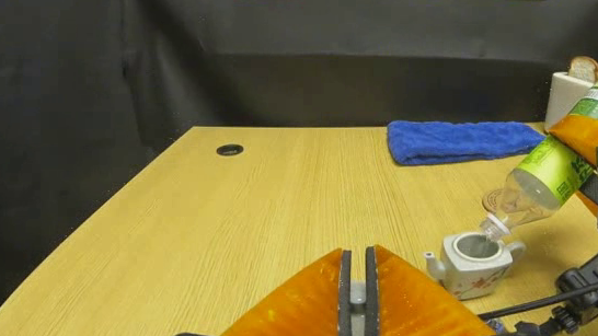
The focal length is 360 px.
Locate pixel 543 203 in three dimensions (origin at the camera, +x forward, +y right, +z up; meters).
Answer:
(0.233, 0.194, -0.041)

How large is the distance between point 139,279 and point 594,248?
0.520m

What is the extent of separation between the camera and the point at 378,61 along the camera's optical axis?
0.712m

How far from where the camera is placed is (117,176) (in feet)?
2.686

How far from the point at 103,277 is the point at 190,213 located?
0.168 meters

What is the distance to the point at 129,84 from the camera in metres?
0.805

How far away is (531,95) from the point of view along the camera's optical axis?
0.670 meters

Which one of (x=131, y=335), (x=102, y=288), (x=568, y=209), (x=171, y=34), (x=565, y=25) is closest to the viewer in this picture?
(x=131, y=335)

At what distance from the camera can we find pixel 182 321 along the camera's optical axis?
11.17 inches

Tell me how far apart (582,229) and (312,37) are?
664mm

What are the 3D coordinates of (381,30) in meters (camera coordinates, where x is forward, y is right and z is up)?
(0.681, 0.173, 0.335)

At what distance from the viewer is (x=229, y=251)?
39.0 cm

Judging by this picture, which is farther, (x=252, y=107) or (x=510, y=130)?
(x=252, y=107)

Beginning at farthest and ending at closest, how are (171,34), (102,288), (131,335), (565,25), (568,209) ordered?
(171,34) > (565,25) > (568,209) > (102,288) > (131,335)

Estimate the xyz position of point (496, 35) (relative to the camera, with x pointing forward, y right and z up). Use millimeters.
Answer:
(628, 432, 322)

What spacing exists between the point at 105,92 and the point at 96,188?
26.3 centimetres

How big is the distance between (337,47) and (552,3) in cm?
52.7

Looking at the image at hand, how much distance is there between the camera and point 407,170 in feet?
1.903

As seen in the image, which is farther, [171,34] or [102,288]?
[171,34]

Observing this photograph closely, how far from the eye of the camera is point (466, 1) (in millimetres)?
613

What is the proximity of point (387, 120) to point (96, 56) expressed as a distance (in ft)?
2.343

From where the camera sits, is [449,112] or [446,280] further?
[449,112]

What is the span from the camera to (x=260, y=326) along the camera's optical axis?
9.9 cm
